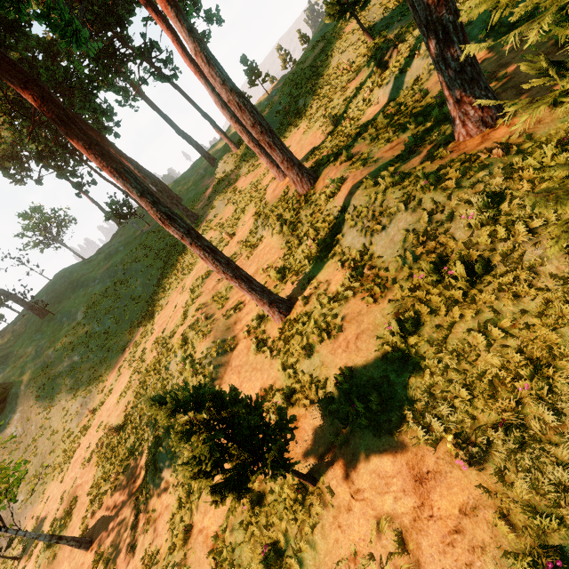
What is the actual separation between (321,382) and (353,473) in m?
1.91

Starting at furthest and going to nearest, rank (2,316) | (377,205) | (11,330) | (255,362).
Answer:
(2,316) → (11,330) → (255,362) → (377,205)

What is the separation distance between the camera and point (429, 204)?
20.8 feet

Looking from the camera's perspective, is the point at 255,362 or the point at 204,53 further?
the point at 204,53

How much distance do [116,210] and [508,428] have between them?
4145cm

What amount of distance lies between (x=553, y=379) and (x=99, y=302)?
120 ft

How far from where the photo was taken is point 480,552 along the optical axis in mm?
3516

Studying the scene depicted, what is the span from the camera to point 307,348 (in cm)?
732

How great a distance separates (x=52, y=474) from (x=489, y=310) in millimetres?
31408

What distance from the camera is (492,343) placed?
4.68 meters

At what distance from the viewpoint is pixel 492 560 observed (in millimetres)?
3428

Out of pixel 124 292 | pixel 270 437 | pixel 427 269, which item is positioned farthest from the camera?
pixel 124 292

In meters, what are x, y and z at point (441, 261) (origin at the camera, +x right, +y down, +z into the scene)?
(3.20, -0.46, 5.81)

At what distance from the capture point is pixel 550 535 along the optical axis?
10.9 feet

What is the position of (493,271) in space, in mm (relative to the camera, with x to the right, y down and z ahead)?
(3746, -231, 5090)

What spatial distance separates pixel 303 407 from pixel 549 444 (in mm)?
4456

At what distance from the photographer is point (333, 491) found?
5285 mm

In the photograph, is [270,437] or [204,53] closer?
[270,437]

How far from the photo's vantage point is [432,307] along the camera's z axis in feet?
18.1

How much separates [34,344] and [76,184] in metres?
22.0

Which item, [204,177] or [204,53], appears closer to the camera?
[204,53]

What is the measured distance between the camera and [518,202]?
16.6 feet

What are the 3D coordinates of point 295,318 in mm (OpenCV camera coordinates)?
(344, 1058, 8797)
